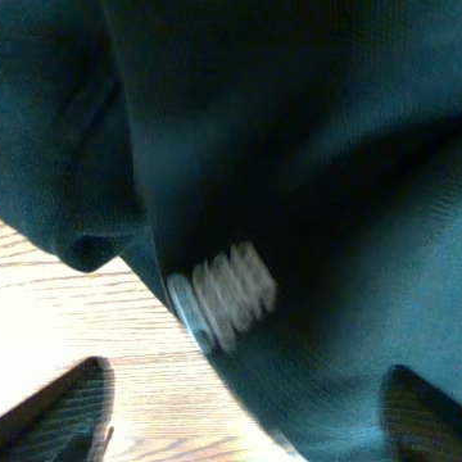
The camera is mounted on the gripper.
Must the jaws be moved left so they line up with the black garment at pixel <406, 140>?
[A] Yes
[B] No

B

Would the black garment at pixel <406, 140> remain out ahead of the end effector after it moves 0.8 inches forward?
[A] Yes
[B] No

A

